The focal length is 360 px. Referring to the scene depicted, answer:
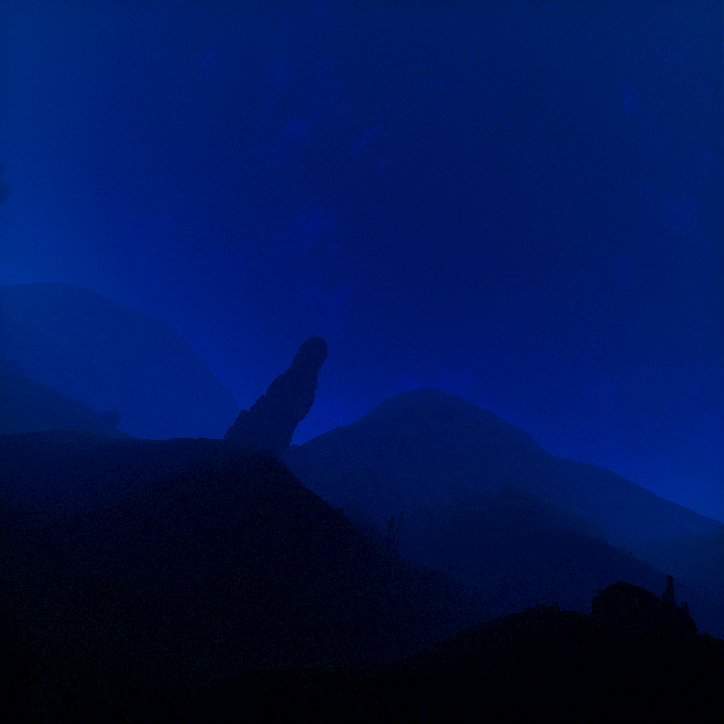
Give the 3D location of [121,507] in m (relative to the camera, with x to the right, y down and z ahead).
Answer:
(-20.16, 12.19, 30.36)

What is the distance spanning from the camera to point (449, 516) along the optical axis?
56.6 meters

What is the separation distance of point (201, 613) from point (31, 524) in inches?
673

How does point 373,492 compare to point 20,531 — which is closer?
point 20,531

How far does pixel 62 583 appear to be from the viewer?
1942 centimetres

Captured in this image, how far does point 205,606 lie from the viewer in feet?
72.0

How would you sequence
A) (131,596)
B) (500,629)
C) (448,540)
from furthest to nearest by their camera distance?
1. (448,540)
2. (131,596)
3. (500,629)

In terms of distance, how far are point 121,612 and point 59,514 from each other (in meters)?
19.6

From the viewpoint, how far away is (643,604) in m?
16.4

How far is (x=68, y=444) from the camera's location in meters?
50.3

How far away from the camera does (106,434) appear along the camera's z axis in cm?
7925

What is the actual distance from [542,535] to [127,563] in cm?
4753

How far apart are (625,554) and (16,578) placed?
193 feet

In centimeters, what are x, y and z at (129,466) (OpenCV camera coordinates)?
(-2818, 1268, 4388)

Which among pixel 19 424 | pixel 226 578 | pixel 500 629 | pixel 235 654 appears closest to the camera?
pixel 500 629

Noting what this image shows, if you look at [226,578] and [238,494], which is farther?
[238,494]

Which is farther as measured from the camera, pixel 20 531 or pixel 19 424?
pixel 19 424

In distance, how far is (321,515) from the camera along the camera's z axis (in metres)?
31.9

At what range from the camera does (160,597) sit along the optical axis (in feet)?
72.2

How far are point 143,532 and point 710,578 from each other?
6938cm

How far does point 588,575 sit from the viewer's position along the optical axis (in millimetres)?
42062

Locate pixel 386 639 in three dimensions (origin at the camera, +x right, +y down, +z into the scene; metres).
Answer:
(1.70, 19.43, 25.33)

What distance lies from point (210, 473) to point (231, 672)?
20310 millimetres
